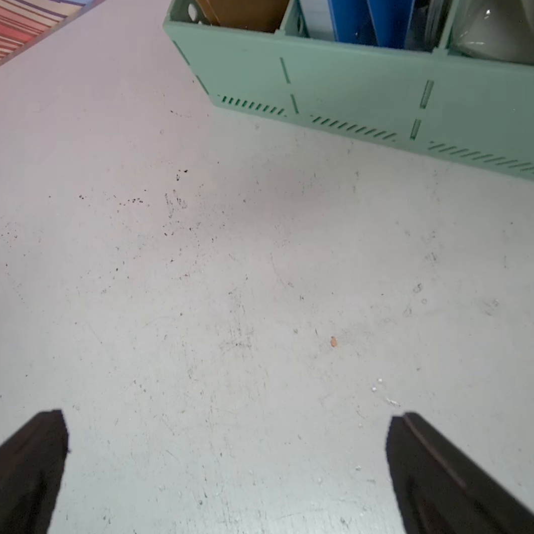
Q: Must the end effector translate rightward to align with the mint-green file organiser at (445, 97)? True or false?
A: true
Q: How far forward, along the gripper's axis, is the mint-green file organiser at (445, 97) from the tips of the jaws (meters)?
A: About 0.122 meters, forward only.
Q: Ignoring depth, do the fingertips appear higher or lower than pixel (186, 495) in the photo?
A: In the photo, the fingertips appear higher than pixel (186, 495).
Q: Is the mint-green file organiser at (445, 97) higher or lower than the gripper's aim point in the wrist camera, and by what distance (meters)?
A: Approximately 0.072 meters up.
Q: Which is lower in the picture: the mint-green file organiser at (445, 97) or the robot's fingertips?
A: The robot's fingertips are lower in the picture.
